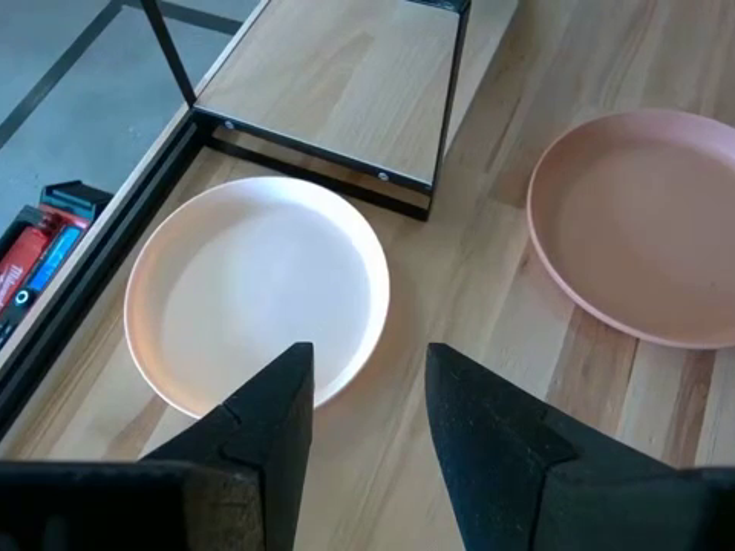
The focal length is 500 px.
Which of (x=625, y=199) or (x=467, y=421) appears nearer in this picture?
(x=467, y=421)

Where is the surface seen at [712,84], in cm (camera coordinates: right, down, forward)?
(28.4, -15.7, 42.9)

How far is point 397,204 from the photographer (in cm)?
38.8

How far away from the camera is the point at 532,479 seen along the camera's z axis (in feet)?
0.209

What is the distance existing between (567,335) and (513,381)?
0.050m

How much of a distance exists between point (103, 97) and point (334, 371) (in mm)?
1765

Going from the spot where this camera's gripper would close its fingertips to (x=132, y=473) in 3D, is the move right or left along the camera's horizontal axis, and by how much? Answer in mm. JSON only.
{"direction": "left", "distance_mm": 19}

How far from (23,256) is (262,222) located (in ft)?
2.596

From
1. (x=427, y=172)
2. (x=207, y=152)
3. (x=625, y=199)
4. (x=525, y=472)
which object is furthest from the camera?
(x=207, y=152)

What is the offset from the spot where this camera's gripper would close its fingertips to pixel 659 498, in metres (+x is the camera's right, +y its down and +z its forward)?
(0.023, -0.001, -0.066)

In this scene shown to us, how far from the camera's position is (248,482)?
5.1 centimetres

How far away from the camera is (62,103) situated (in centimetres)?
167.4

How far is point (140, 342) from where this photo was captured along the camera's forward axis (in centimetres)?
33.6

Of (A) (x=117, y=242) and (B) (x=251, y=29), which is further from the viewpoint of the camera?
(B) (x=251, y=29)

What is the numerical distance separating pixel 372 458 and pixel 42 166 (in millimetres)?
1714

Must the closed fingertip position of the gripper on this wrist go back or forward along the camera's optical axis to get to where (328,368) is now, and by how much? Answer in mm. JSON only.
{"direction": "forward", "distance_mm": 225}

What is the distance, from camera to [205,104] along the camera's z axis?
0.382m

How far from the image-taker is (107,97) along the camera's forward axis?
167.6 centimetres

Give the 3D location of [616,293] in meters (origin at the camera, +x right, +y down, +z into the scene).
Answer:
(0.171, 0.012, 0.355)

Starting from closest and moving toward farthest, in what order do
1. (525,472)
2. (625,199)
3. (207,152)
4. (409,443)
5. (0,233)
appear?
(525,472) → (409,443) → (625,199) → (207,152) → (0,233)

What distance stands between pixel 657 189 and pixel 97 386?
437 mm

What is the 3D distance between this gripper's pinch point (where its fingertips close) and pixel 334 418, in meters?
0.229

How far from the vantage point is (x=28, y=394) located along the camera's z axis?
333 mm

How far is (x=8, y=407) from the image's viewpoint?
0.326m

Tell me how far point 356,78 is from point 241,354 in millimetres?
227

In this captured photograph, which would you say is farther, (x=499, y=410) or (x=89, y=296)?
(x=89, y=296)

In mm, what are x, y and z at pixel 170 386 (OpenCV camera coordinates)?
(-134, 75, 326)
